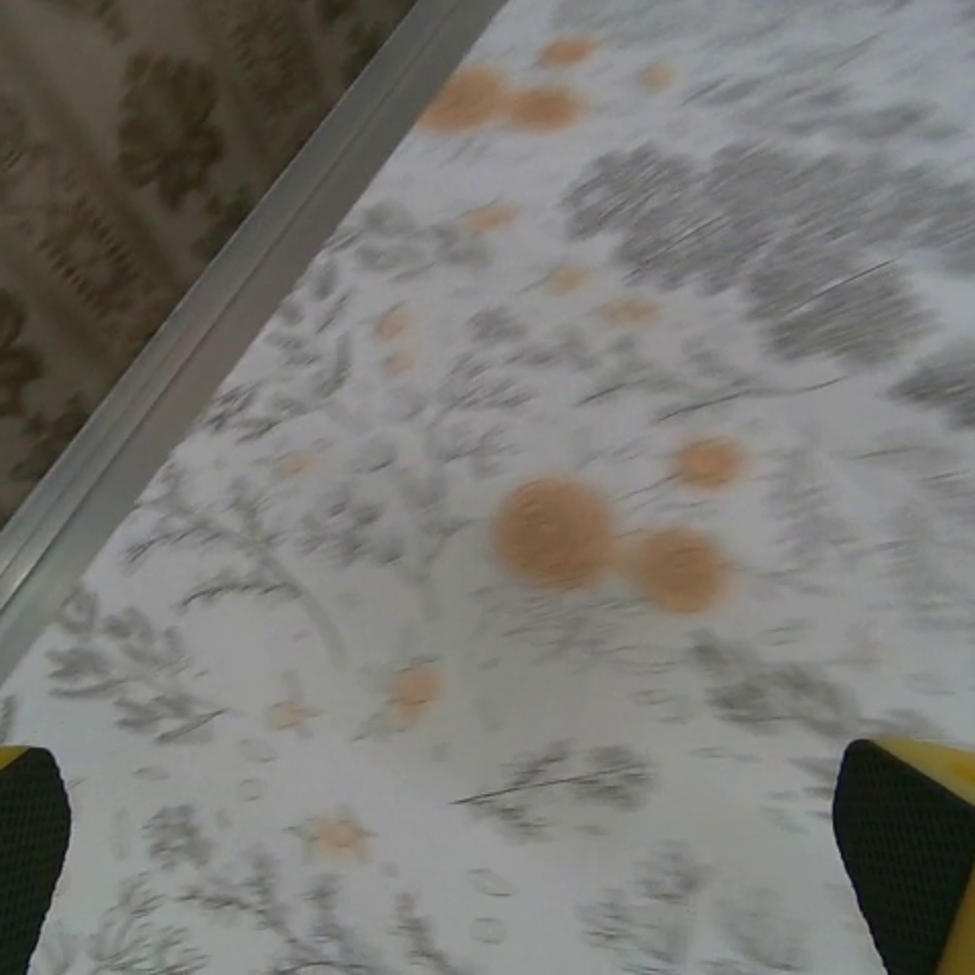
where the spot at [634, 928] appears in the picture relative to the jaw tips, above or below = below
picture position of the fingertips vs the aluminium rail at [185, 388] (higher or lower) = lower
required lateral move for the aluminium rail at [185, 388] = left
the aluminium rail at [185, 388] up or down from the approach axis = down
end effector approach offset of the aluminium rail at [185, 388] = 247 mm
